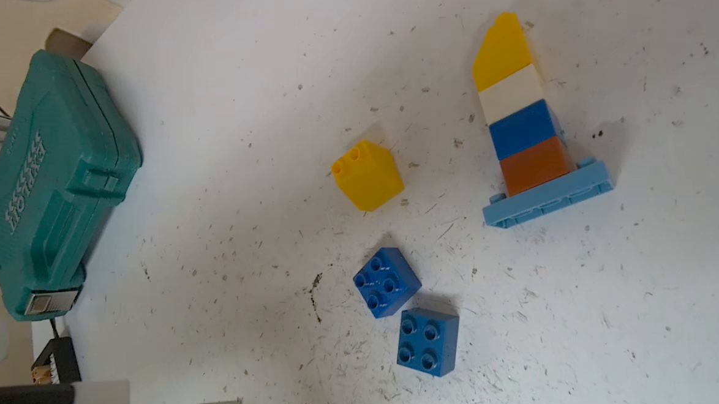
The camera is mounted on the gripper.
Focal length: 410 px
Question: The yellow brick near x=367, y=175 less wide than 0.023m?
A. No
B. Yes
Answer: A.

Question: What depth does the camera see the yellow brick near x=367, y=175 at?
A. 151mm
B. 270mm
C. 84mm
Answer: B.

